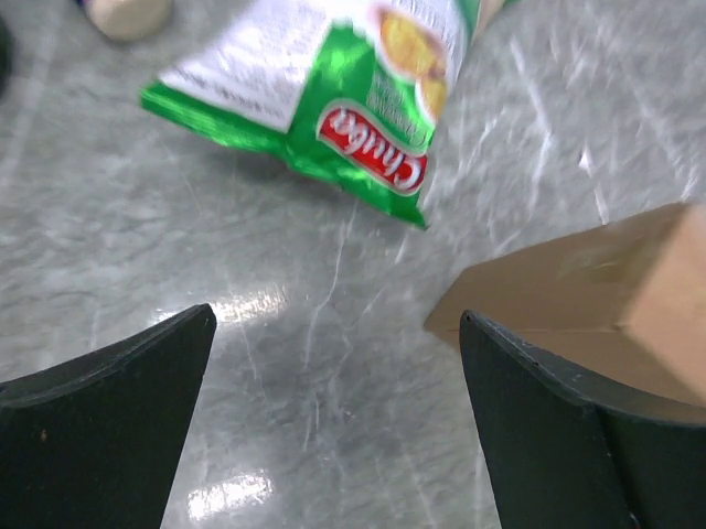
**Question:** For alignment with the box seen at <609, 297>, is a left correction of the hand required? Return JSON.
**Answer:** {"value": false}

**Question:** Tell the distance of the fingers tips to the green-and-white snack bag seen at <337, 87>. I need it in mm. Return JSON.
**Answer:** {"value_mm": 145}

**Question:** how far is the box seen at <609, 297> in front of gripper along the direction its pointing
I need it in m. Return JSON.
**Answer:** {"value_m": 0.013}

